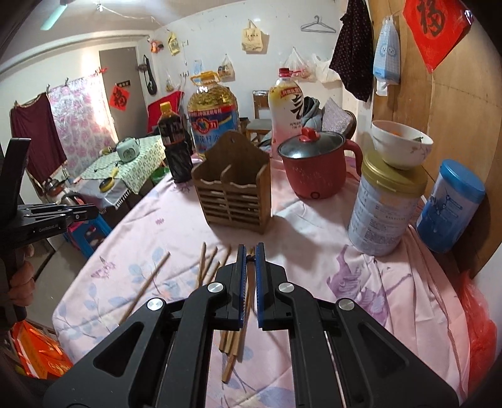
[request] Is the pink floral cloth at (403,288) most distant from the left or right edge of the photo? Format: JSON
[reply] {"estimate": "left"}
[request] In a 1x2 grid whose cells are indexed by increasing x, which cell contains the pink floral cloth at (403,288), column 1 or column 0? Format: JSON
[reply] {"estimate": "column 1"}
